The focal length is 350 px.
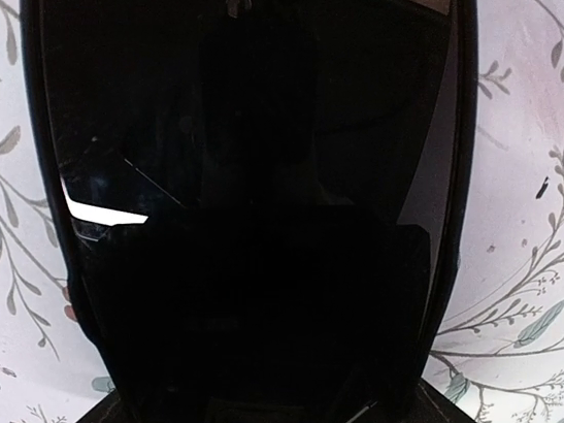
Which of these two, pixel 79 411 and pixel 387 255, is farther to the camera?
pixel 79 411

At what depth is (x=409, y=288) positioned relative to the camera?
0.074m

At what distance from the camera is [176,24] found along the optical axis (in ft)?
0.172

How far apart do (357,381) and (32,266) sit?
0.087 meters

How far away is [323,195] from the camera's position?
0.065m

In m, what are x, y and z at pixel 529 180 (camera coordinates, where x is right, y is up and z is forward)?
(0.060, 0.008, 0.071)

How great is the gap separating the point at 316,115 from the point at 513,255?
0.212 ft

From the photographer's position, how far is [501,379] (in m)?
0.099

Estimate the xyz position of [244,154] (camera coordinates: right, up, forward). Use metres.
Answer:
(-0.006, 0.010, 0.061)

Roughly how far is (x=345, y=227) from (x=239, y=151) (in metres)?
0.025

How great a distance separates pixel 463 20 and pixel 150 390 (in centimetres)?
11.0

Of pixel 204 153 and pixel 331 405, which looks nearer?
pixel 204 153

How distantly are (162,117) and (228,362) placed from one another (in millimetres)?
55

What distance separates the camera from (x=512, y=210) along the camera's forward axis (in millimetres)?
74

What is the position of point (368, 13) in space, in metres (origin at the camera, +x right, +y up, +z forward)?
(0.016, 0.035, 0.055)

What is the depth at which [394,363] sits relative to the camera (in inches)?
3.17

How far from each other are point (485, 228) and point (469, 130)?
0.97 inches

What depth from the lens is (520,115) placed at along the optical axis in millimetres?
65

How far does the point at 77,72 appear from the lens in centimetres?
5.3

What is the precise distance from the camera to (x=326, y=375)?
0.258 ft

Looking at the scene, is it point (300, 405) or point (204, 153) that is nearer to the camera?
point (204, 153)
